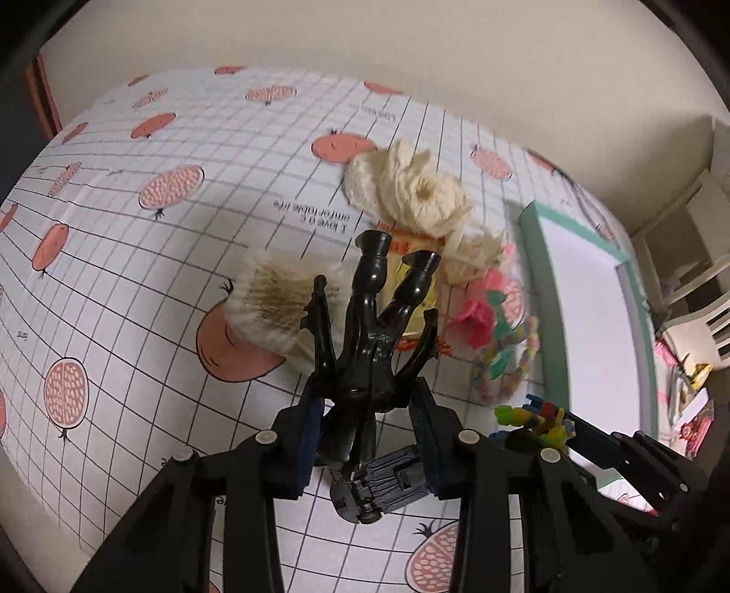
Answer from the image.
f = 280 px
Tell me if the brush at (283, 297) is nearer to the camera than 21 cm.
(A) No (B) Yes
(B) Yes
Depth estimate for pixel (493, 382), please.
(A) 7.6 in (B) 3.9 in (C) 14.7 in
(A) 7.6 in
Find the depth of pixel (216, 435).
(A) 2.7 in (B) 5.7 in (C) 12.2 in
(B) 5.7 in
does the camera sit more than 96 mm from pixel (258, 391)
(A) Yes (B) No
(A) Yes
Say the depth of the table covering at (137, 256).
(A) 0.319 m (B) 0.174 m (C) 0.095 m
(B) 0.174 m
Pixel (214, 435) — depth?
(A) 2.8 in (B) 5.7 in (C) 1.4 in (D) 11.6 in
(B) 5.7 in
